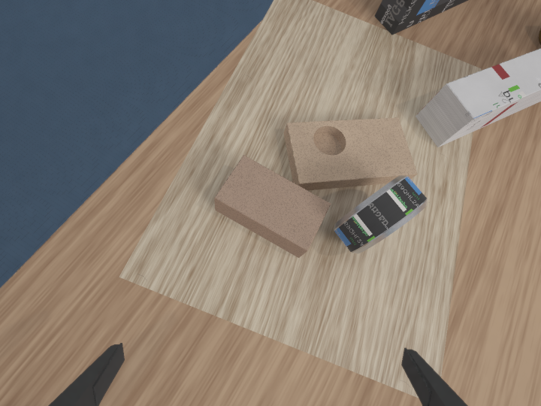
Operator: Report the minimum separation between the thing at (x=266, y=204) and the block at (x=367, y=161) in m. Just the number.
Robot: 0.01
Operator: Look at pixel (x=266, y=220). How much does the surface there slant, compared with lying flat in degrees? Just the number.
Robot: 1
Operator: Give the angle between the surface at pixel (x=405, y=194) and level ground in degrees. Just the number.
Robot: 8
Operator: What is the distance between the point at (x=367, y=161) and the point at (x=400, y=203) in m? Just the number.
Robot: 0.10
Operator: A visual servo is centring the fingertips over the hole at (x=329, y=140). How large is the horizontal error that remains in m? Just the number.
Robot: 0.22
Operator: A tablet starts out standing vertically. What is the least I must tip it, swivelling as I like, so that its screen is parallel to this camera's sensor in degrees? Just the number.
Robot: 68
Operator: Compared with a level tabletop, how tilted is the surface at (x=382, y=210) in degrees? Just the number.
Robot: 26
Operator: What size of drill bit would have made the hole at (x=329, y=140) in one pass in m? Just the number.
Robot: 0.04
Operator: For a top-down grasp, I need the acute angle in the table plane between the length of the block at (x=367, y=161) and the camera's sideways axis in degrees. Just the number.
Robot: 9
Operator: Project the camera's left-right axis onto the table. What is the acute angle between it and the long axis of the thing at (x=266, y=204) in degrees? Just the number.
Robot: 29
